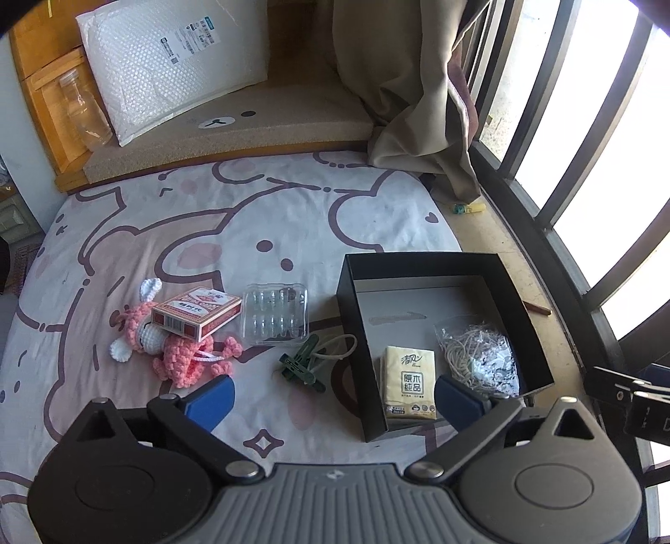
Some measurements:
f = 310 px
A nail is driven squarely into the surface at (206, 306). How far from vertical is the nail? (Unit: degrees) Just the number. 39
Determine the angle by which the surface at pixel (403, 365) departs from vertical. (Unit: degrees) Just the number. 88
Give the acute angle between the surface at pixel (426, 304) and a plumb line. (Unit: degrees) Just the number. 88
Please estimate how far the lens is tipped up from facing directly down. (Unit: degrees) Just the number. 38
